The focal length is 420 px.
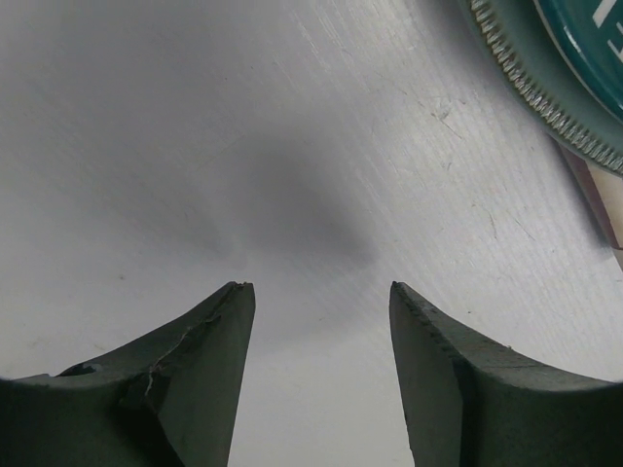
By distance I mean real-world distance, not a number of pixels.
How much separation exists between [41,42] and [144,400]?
4.40 inches

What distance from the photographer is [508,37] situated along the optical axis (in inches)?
3.75

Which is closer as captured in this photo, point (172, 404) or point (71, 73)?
point (172, 404)

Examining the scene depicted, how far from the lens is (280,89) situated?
12.9 centimetres

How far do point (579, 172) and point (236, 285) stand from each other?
4.68 inches

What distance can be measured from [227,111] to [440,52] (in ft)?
0.218

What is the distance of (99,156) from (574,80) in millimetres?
139

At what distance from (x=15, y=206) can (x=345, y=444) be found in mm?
195

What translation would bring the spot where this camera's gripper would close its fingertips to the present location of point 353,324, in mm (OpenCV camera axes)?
(16, 20, 34)

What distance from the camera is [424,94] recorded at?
13.0 cm

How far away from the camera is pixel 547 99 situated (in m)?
0.103

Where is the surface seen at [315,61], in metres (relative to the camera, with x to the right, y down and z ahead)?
(0.001, -0.050, 0.124)

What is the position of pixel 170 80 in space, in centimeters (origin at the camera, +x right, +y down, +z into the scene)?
(-4.2, -4.6, 12.7)

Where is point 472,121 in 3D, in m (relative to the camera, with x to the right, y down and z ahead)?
(0.052, -0.036, 0.134)

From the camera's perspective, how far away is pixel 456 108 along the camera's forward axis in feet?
0.433

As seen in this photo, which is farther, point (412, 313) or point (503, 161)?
point (503, 161)

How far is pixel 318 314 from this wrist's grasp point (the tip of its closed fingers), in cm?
3.4

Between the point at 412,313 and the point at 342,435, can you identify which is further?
the point at 342,435

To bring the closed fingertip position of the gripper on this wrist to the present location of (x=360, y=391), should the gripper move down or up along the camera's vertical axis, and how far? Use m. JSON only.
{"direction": "down", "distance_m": 0.059}

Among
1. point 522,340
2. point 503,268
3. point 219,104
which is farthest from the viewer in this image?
point 522,340

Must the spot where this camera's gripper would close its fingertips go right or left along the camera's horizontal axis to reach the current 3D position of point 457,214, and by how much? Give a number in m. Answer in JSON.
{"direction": "right", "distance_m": 0.051}

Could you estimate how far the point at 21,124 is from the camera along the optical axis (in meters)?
0.135

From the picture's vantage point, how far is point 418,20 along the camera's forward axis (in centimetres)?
11.8

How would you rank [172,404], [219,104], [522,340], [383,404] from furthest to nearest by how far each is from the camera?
1. [383,404]
2. [522,340]
3. [219,104]
4. [172,404]

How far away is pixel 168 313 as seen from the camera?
0.585ft

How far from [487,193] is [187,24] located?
0.111 metres

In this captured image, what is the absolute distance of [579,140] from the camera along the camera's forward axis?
11.1cm
